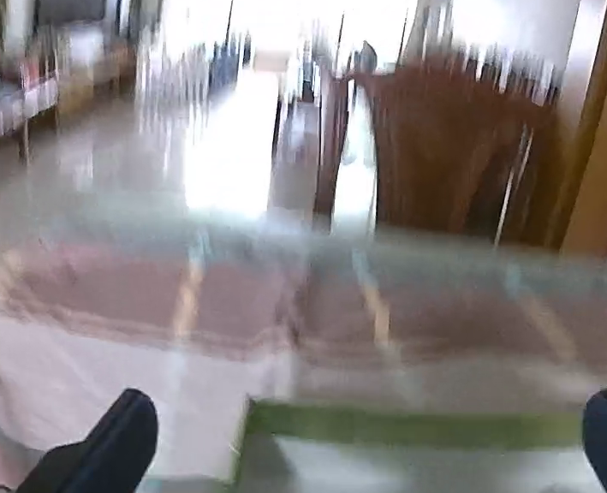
- Looking at this photo, what's the depth of pixel [459, 364]?
- 465 mm
- If I'm looking through this camera, how far away is pixel [531, 163]?
- 947 mm
- At what distance from the camera does pixel [56, 61] appear?
- 3356 mm
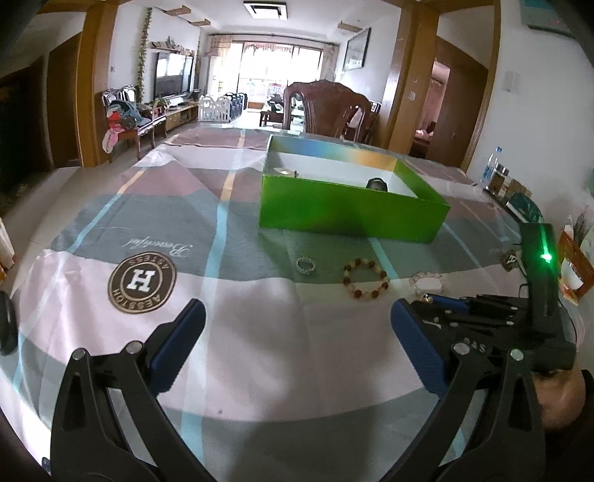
- Looking at this photo, what's the depth of pixel [197, 304]?
- 99 mm
- If I'm looking through this camera, how far away is pixel [412, 136]?
- 2069 mm
- At what distance from the camera does pixel [232, 119] appear?
- 4339 mm
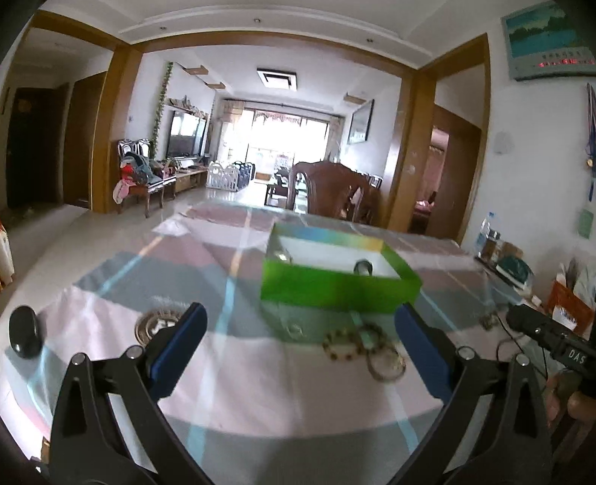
- Looking at this photo, what's the depth of pixel [382, 277]?
- 335 mm
- If I'm looking through this camera, how far away is pixel [132, 330]?
- 219 mm
- At what distance from the camera does pixel [350, 429] appear?
- 168 mm
